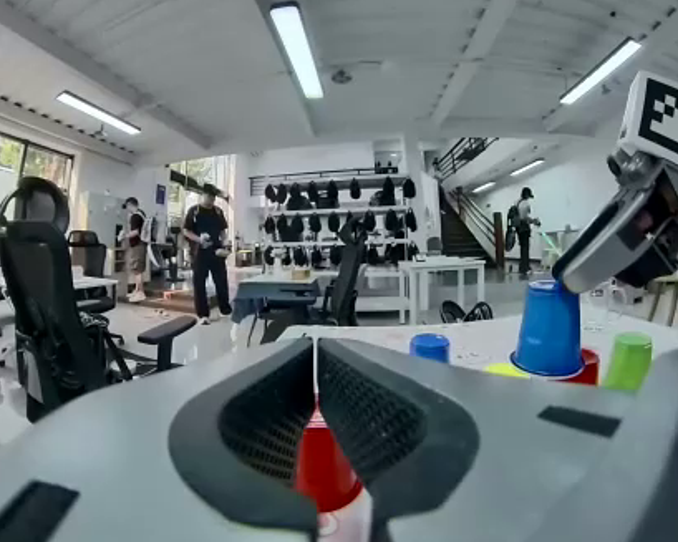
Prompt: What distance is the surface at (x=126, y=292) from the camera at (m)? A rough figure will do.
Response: roughly 3.64 m

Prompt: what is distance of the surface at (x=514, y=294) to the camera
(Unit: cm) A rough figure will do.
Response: roughly 367 cm

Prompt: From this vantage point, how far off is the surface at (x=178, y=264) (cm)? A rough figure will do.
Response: roughly 490 cm

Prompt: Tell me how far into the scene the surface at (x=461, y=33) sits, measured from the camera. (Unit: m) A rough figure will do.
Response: roughly 1.58 m

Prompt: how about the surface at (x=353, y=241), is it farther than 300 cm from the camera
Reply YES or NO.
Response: NO

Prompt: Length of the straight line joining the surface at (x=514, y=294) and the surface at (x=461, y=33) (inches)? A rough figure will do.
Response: roughly 144 in

